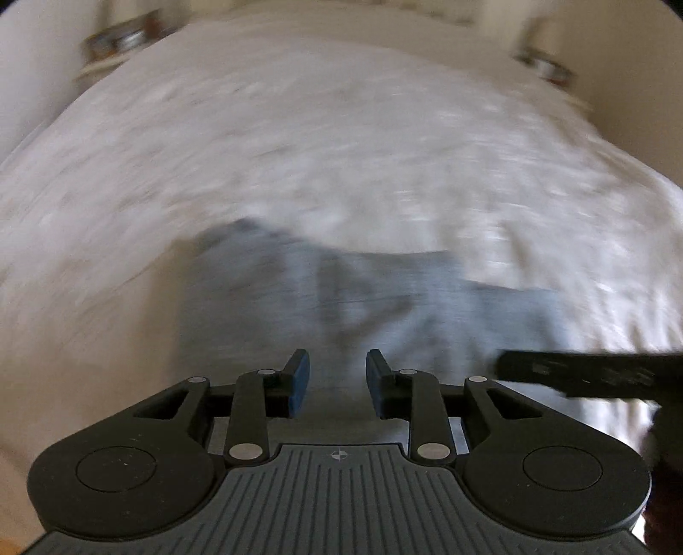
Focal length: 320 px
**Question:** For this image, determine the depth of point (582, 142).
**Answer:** 56.2 centimetres

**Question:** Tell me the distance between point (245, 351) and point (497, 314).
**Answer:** 21.3 centimetres

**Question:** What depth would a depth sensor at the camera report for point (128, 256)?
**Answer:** 25.0 centimetres

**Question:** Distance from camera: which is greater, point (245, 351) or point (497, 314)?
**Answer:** point (497, 314)

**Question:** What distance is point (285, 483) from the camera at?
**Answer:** 5.1 centimetres

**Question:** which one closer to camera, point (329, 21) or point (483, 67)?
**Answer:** point (483, 67)

